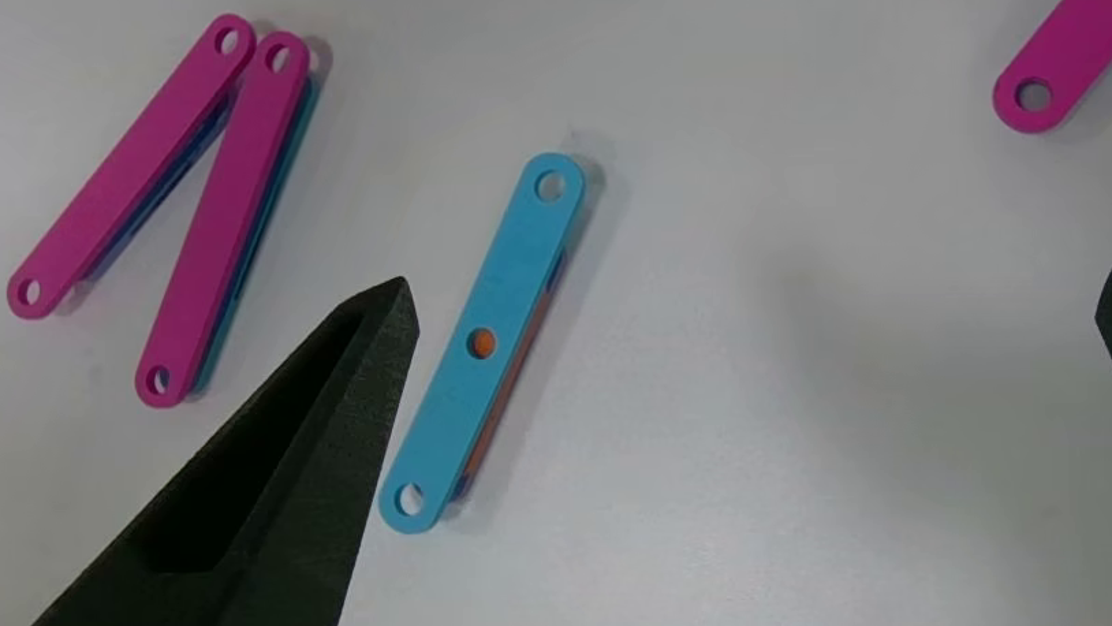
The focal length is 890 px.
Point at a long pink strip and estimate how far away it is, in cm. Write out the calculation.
Position in the image: (115, 192)
Edge pixels: (19, 315), (248, 24)
Size in pixels = √((248 - 19)² + (315 - 24)²) = 370 px
True size ≈ 12.9 cm
Distance = focal length · true size / size in pixels = 890 · 12.9 / 370 = 31.0 cm
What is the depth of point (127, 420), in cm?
30.2
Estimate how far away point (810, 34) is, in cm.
25.6
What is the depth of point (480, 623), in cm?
26.2
